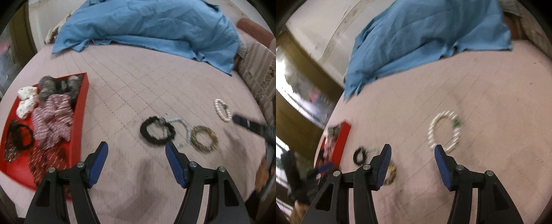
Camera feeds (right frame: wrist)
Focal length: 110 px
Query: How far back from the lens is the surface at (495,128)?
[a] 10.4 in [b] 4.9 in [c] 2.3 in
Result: [b] 4.9 in
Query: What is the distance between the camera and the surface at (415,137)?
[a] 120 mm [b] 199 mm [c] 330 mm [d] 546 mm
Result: [b] 199 mm
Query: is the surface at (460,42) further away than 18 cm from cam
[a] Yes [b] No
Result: [a] Yes
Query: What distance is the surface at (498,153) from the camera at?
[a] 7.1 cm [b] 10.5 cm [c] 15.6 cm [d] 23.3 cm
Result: [b] 10.5 cm
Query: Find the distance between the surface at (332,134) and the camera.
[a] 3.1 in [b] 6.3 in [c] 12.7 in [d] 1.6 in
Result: [c] 12.7 in
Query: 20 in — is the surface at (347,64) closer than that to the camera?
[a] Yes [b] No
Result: [b] No
